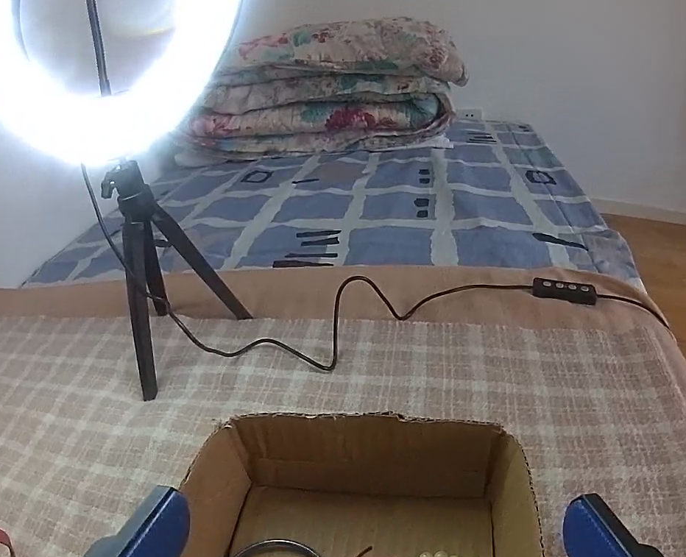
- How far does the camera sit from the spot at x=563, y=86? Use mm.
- 1274 mm
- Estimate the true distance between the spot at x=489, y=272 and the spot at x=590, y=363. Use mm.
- 167 mm
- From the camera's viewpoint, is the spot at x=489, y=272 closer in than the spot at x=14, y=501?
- no
